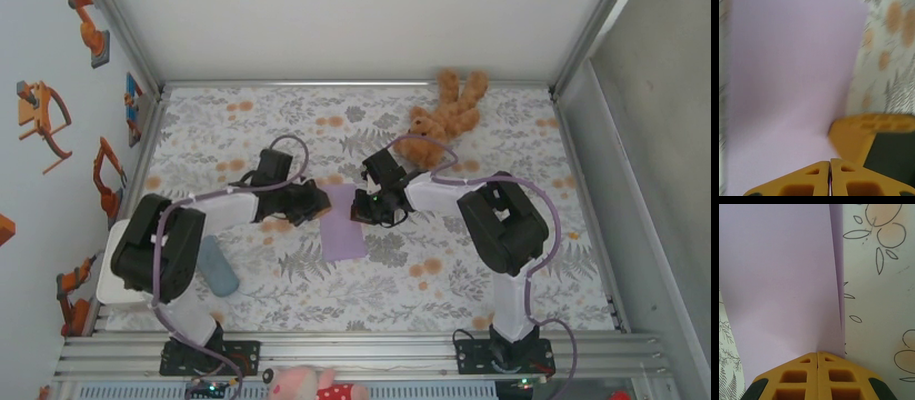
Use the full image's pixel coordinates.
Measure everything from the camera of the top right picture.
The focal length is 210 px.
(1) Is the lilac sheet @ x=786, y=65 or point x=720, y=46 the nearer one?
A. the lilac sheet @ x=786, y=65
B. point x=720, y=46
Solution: B.
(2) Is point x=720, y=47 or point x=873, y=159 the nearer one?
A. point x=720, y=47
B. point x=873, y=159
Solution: A.
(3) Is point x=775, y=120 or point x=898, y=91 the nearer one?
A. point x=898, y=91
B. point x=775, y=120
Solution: B.
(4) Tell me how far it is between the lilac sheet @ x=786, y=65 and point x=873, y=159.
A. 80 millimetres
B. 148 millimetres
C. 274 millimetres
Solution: A.
